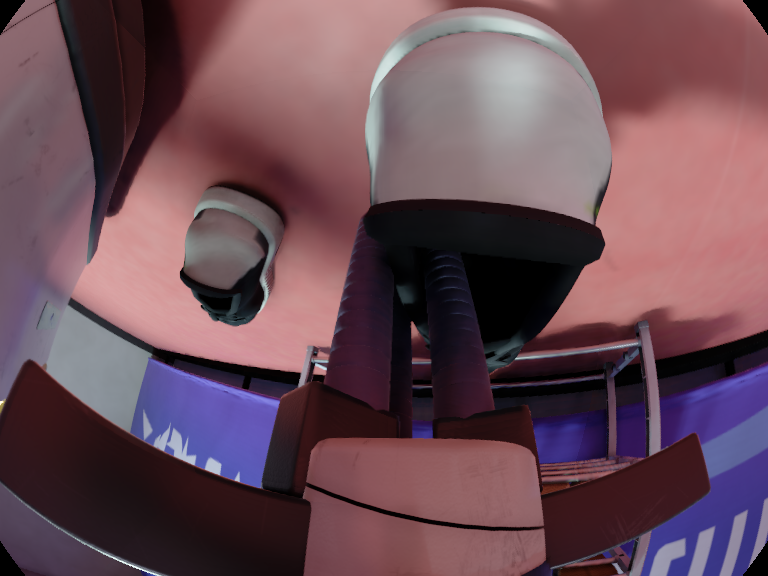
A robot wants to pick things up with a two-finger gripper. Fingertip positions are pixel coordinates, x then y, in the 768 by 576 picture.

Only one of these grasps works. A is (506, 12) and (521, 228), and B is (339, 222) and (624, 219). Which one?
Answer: A

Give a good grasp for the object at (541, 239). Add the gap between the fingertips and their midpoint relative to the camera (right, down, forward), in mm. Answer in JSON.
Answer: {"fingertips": [[310, 152], [650, 172]], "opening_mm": 89, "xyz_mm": [25, -32, 53]}

